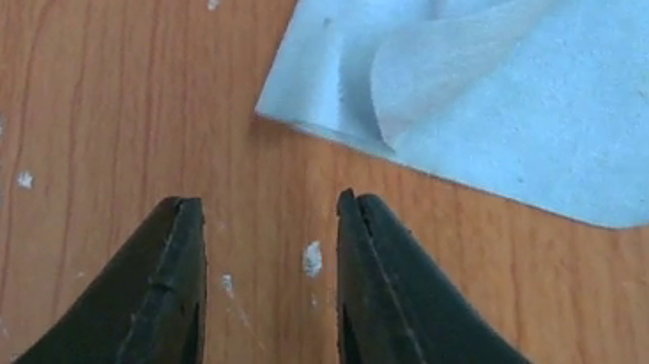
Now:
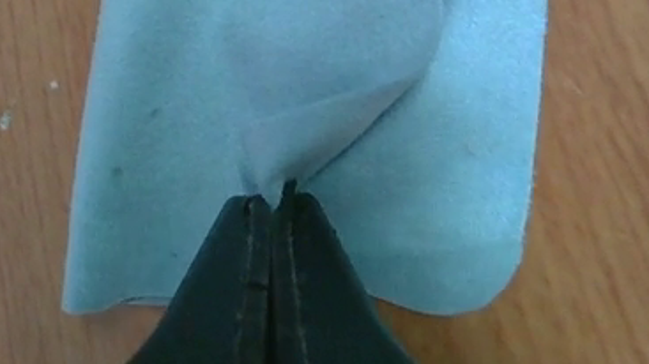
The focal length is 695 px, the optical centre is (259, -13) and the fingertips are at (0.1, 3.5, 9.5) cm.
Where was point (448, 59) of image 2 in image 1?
[628, 22]
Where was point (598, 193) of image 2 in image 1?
out of view
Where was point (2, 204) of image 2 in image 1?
[197, 67]
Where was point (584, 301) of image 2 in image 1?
out of view
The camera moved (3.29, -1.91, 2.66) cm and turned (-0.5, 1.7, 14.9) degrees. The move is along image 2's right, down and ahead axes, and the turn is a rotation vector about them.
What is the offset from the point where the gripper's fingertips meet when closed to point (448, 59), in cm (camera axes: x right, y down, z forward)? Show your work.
In image 1: (628, 22)
Lens distortion: small
Corrected for the turn = (628, 22) rotated by (0.5, -1.7, -14.9) degrees = (598, -76)
Parallax in x = 598 - 448 = 150 px
Pixels from centre = 598 - 259 = 339 px
Depth = (focal length × move right - pixels from centre × move ahead) / parallax = (695 × 3.29 - 339 × 2.66) / 150 = (2286.55 - 901.74) / 150 = 1384.81 / 150 = 9.2 cm
Right of the camera = (x - centre x) × depth / focal length = (448 - 259) × 9.2 / 695 = 2.5 cm
Down from the camera = (y - centre y) × depth / focal length = (59 - (-13)) × 9.2 / 695 = 1.0 cm
From the fingertips = (right, down, depth) - fingertips = (2.5, 1.0, 9.2) - (0.1, 3.5, 9.5) = (2.4, -2.5, -0.3) cm
Between the fingers? no
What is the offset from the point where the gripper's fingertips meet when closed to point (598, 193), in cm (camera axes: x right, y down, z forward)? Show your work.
In image 1: out of view, so can't triangulate
Depth ≈ 8.5 cm
Right of the camera = (x - centre x) × depth / focal length = (598 - 259) × 8.5 / 695 = 4.1 cm
Down from the camera = (y - centre y) × depth / focal length = (193 - (-13)) × 8.5 / 695 = 2.5 cm
From the fingertips = (right, down, depth) - fingertips = (4.1, 2.5, 8.5) - (0.1, 3.5, 9.5) = (4.0, -1.0, -1.0) cm
Between the fingers? maybe
